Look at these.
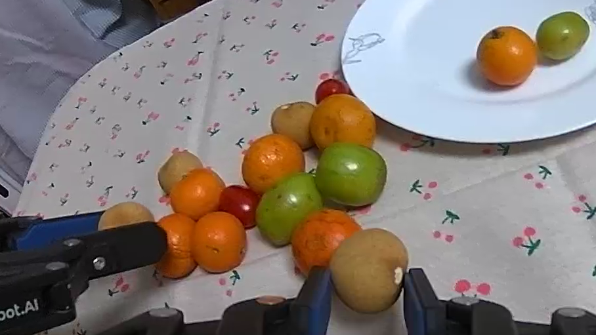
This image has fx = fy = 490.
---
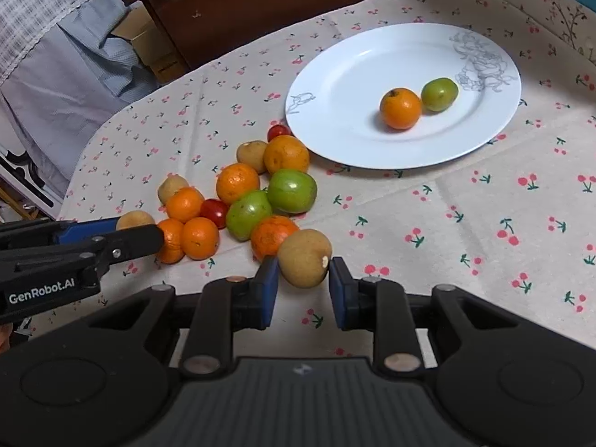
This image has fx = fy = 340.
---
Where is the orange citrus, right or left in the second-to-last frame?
right
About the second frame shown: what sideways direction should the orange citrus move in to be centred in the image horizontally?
left
